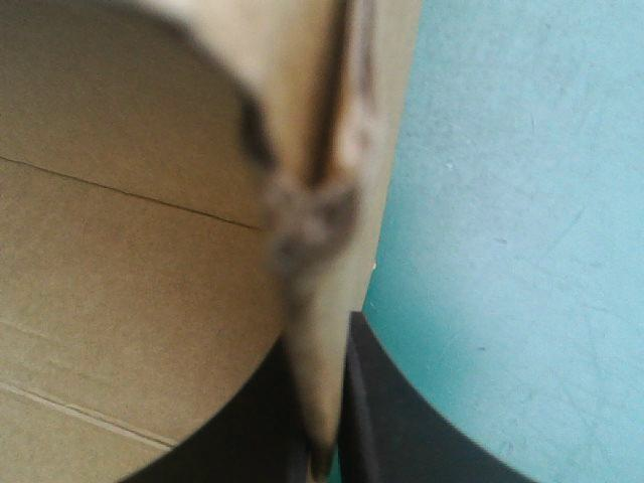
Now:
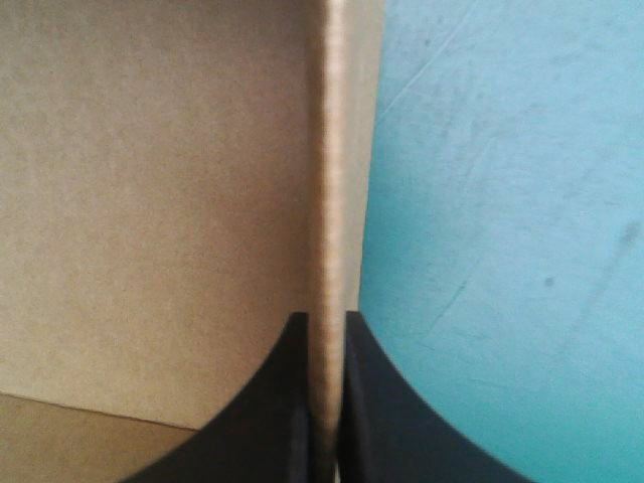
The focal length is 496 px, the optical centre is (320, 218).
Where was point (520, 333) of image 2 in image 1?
[625, 260]
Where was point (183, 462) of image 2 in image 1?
on the gripper
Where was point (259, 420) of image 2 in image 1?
on the gripper
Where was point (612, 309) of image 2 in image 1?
out of view
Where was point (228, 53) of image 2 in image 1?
out of view
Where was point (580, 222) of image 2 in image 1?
out of view
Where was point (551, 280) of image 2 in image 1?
out of view
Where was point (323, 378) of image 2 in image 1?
on the gripper
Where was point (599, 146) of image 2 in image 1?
out of view
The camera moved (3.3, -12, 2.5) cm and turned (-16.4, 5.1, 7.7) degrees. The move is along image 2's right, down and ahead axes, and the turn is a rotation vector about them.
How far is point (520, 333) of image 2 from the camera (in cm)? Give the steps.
Same point in image 1: (625, 260)
Lens distortion: small
Corrected for the turn = (625, 260) rotated by (16.4, -5.1, -7.7) degrees = (568, 80)
Shift in y = 80 − 333 = -253 px
Pixels from centre = 80 − 218 = -138 px
Depth = (focal length × move down − pixels from centre × move ahead) / shift = (496 × (-12) − (-138) × 2.5) / (-253) = (-5952 − (-345)) / (-253) = -5607 / (-253) = 22.2 cm
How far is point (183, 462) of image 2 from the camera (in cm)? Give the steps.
Same point in image 1: it moves with the camera, so can't triangulate
Estimated depth ≈ 6.2 cm
